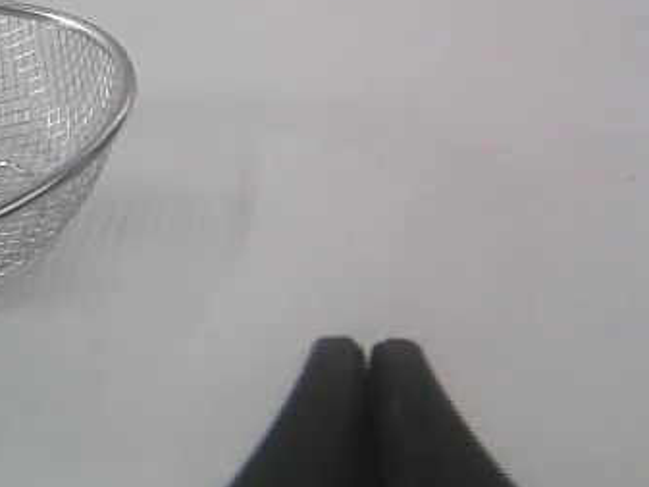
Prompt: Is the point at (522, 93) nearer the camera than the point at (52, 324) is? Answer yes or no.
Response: no

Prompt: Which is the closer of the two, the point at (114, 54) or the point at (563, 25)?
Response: the point at (114, 54)

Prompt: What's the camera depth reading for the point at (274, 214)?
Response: 40.7 centimeters

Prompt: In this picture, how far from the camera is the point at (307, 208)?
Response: 40.9 centimeters

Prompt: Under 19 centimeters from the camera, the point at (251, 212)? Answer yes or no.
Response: no

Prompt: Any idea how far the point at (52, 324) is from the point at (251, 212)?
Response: 9.4 centimeters

